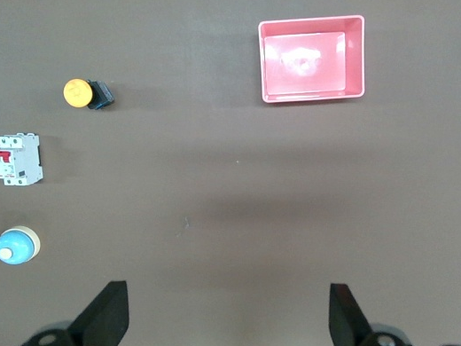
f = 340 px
Operator: Which half of the photo, right or left, would you crop off to get rid of the yellow button at pixel x=77, y=93?
Robot: Left.
Operator: If a hook dragged the yellow button at pixel x=77, y=93 horizontally until it lined up with the picture's centre, would it move right or left?
Robot: Right.
Operator: Which of the image's two halves, right or left, should you print if you want the part of the pink bin at pixel x=310, y=58 in the print?
Robot: Right.
Operator: Where would you grab the pink bin at pixel x=310, y=58, its right or left side, to pull it in toward the middle of the image?
Robot: Left.
